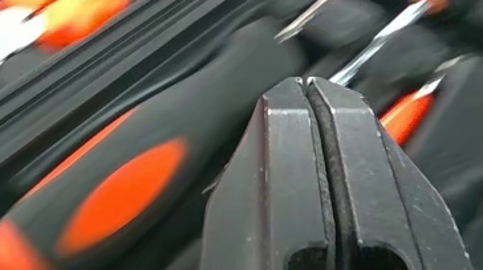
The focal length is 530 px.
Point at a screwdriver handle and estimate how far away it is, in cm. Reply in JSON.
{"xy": [93, 207], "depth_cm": 11.5}
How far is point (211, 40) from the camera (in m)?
0.157
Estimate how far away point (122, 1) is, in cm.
16.6
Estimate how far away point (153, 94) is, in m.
0.144
